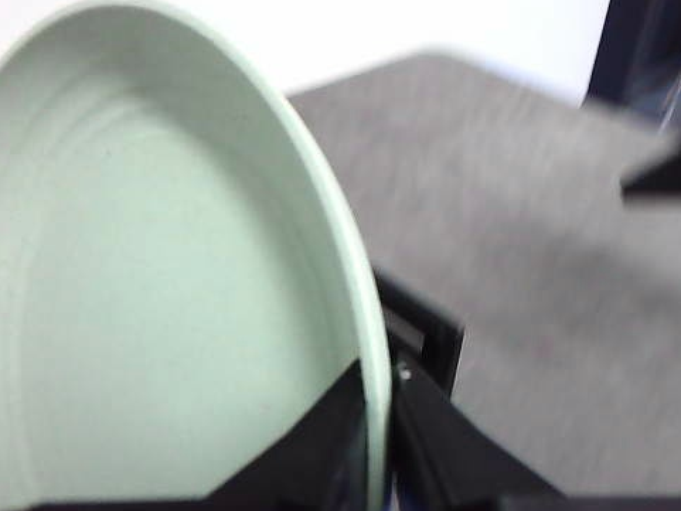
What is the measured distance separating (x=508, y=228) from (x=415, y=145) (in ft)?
0.634

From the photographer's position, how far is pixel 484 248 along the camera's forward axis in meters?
0.644

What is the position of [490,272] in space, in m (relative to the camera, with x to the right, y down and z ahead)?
(0.145, 0.017, 0.614)

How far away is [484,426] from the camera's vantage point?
1.554ft

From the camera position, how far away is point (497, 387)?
0.505 meters

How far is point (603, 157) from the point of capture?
786 millimetres

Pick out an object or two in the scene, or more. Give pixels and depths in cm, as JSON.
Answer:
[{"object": "green plate", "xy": [133, 289], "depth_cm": 19.1}]

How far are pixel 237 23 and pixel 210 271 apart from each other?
0.714 m

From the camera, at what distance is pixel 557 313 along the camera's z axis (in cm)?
57.0

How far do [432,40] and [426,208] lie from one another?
497mm

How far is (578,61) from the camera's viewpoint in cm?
148.3

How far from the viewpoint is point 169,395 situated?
0.182 metres

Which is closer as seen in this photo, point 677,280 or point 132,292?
point 132,292

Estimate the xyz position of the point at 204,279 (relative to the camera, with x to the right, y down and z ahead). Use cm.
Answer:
(-3.6, 0.6, 17.6)

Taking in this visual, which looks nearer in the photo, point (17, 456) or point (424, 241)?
point (17, 456)

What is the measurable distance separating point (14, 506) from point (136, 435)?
56mm

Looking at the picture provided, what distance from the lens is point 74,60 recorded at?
0.608 feet

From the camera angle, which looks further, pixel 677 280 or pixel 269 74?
pixel 269 74
